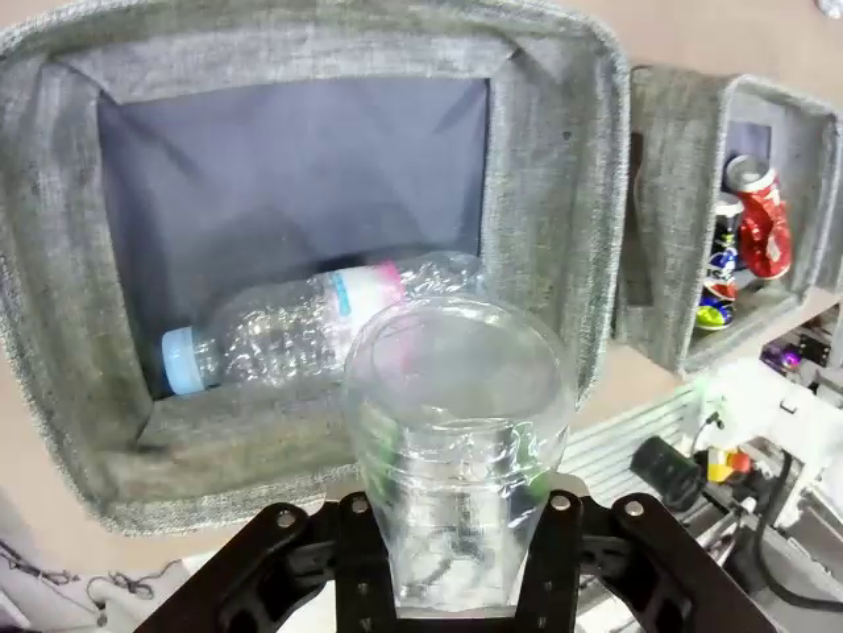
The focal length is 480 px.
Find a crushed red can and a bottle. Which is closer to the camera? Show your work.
Crushed red can: pixel (754, 181), depth ≈ 33.0 cm
Bottle: pixel (287, 332), depth ≈ 20.9 cm
Comparison: 20.9 < 33.0
Closer: bottle
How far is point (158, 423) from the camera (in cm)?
23.8
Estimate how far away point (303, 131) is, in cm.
21.7
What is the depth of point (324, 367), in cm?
21.8
